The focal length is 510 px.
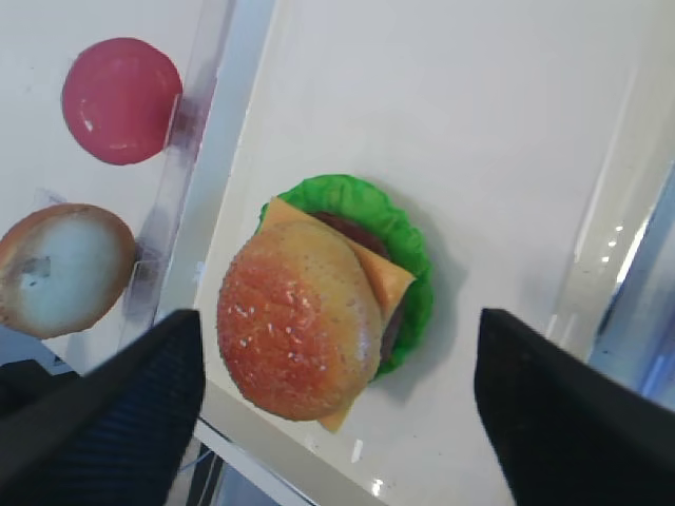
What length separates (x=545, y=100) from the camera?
0.809 ft

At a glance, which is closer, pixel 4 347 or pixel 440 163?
pixel 440 163

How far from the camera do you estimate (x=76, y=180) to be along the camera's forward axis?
1.461 feet

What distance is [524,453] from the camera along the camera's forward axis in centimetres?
9.6

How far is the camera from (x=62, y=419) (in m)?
0.074

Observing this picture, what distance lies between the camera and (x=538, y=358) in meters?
0.093

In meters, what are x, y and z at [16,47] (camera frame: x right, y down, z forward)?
(-0.306, -0.179, 0.490)

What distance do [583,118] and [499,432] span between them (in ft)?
0.590

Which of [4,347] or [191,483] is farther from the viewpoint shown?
[4,347]

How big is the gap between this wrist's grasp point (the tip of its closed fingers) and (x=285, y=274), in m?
0.099

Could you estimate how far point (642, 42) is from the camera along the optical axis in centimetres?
22.5

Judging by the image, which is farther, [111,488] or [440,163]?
[440,163]

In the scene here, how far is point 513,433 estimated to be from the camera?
0.100 m

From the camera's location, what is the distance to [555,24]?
244 millimetres

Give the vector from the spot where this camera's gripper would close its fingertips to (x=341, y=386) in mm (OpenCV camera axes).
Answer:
(1, 37, 93)

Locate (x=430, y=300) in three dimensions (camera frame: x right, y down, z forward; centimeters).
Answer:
(4.5, 3.2, 25.5)

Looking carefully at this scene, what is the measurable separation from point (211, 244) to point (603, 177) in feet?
0.809

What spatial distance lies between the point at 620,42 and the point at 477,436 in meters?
0.200

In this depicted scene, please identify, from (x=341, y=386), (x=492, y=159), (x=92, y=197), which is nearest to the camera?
(x=341, y=386)

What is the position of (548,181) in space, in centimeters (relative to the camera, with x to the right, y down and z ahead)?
(9.9, -2.6, 24.6)

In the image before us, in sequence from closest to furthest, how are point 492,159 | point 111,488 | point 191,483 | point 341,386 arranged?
1. point 111,488
2. point 341,386
3. point 492,159
4. point 191,483

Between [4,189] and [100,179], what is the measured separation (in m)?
0.148

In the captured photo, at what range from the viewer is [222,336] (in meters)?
0.235

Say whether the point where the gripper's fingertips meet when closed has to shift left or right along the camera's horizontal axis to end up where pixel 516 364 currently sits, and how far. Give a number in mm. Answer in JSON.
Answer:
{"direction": "right", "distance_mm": 34}

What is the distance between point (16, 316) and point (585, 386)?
0.347 meters

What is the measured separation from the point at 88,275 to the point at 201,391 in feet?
0.912

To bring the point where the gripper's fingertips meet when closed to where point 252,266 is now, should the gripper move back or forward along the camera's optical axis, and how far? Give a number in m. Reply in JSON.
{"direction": "forward", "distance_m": 0.104}
